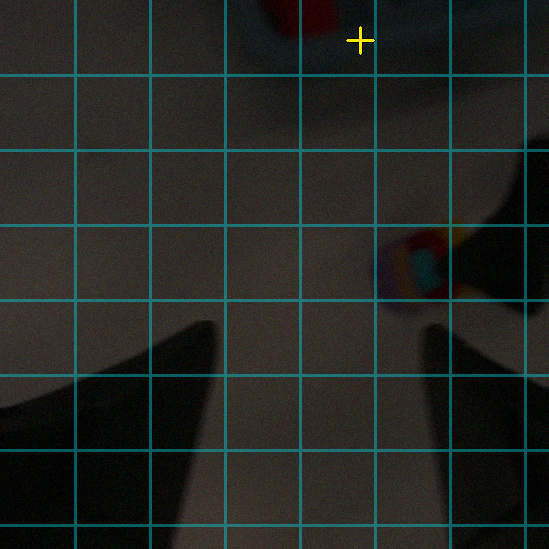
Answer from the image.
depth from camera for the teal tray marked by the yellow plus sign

about 29.7 cm

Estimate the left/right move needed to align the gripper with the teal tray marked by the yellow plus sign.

right 2.4 cm

